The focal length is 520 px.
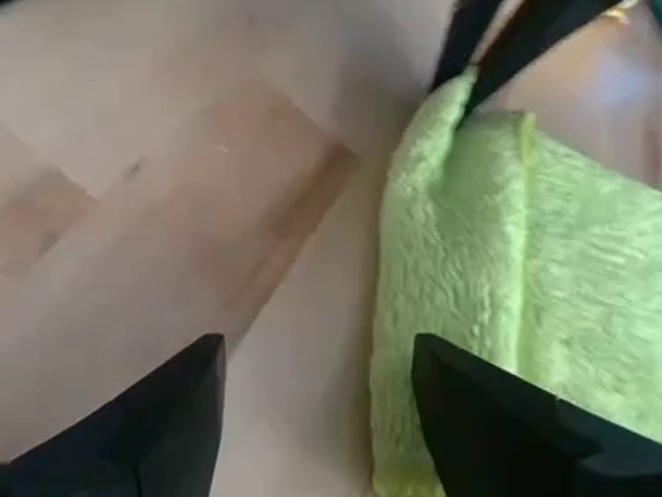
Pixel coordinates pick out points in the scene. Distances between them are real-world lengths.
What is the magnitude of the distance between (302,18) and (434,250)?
95 mm

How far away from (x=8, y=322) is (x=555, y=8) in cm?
16.9

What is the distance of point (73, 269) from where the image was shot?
0.099m

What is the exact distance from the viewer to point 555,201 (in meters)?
0.192

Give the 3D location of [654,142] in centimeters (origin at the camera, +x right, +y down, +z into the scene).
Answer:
(16.9, -5.6, 29.7)

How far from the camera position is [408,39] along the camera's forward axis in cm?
21.2

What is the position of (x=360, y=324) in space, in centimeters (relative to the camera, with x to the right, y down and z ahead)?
(0.7, 1.9, 13.3)

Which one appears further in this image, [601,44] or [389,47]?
[601,44]

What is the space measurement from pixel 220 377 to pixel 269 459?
23mm

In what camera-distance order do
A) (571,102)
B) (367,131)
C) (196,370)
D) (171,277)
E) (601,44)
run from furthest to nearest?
(601,44) → (571,102) → (367,131) → (171,277) → (196,370)

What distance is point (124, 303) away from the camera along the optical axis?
101 mm

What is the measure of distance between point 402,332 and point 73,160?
87 mm

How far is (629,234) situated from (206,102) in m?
0.163

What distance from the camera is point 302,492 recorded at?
10.4 centimetres

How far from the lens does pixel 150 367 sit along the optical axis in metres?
0.098

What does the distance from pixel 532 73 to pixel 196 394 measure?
9.31 inches

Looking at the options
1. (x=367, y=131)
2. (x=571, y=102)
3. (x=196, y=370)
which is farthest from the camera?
(x=571, y=102)

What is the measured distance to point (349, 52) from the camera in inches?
7.29

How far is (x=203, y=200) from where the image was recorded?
0.406 ft

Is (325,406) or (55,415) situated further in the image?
(325,406)

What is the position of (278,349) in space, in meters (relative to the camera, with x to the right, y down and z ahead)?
(-0.012, 0.023, 0.116)

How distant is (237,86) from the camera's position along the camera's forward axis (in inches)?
5.83
